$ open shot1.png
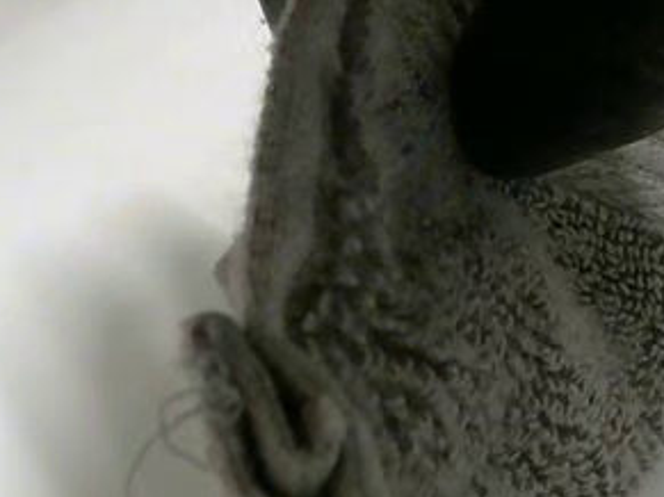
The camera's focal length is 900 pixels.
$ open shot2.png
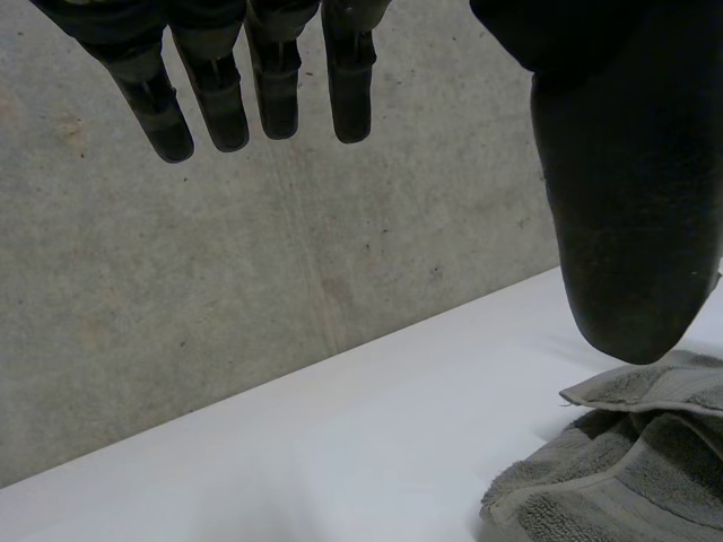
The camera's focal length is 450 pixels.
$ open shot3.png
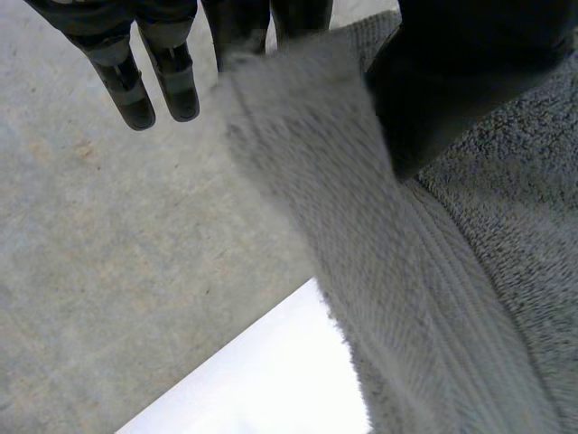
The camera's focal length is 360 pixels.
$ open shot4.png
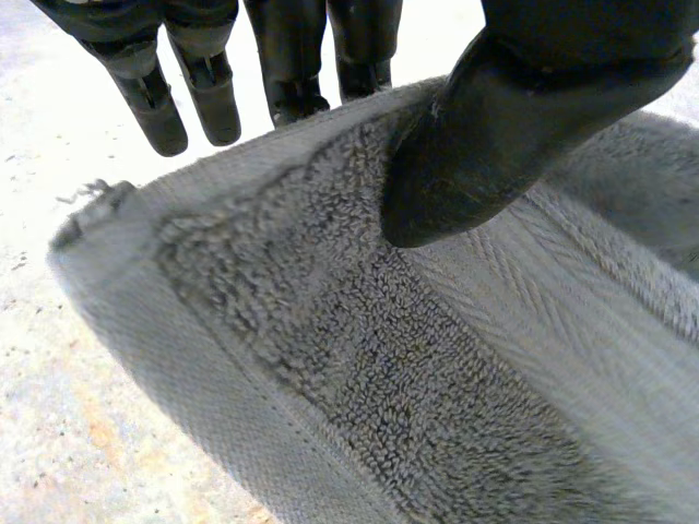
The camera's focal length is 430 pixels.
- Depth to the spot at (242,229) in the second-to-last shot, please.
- 66.6 centimeters.
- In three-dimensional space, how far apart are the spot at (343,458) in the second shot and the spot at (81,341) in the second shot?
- 38.4 centimeters.
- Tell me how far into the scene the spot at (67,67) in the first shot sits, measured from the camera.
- 40.6 centimeters.
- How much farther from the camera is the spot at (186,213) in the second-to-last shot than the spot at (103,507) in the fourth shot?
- 17.8 centimeters.
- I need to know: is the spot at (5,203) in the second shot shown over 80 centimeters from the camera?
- Nope.
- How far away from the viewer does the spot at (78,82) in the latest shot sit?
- 74.6 centimeters.
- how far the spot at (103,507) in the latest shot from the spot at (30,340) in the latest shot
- 22.5 centimeters.
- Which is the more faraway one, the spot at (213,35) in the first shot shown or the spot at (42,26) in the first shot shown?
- The spot at (42,26) in the first shot shown.
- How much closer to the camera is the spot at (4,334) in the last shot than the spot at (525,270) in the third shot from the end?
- 32.0 centimeters.
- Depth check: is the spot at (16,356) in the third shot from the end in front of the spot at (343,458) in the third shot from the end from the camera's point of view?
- Nope.
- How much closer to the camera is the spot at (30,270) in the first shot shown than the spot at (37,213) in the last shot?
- 33.3 centimeters.
